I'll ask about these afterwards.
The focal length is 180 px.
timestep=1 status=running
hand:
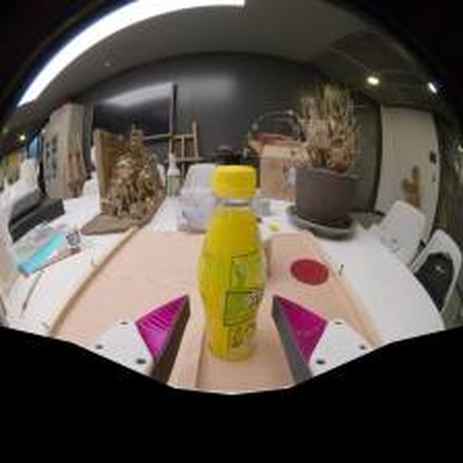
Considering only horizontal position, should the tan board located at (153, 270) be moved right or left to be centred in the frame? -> right
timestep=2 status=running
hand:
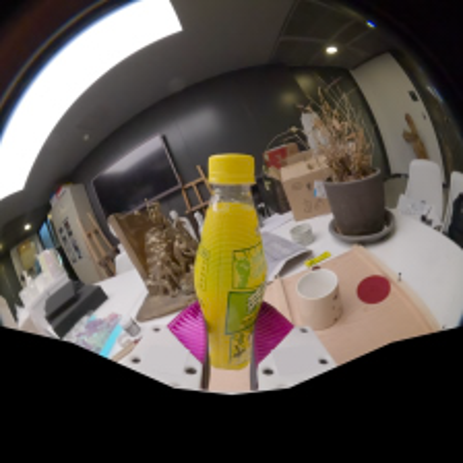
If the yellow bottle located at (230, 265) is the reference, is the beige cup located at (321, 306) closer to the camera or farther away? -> farther
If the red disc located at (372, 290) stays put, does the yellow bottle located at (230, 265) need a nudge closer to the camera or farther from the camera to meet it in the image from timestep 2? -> farther
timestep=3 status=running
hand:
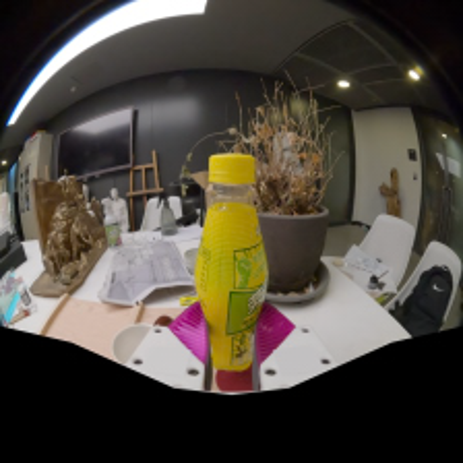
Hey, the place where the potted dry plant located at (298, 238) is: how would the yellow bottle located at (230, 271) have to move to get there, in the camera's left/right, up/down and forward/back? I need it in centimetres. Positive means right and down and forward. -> 13.4, -0.7, 24.4
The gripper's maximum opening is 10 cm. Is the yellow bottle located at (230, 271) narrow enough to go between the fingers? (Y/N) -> Y.
